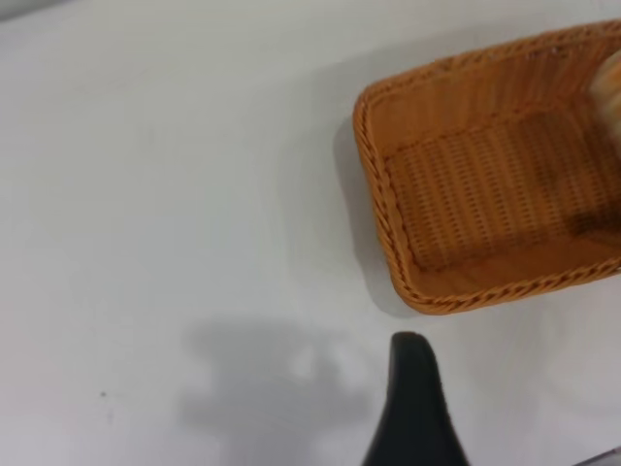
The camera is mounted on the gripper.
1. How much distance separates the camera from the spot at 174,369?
54.2 cm
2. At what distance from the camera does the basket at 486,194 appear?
56.2 cm
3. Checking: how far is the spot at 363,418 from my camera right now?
9.3 cm
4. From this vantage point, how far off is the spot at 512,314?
57.0 cm
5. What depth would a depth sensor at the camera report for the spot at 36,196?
55.5 cm
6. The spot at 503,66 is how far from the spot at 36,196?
43.0 cm
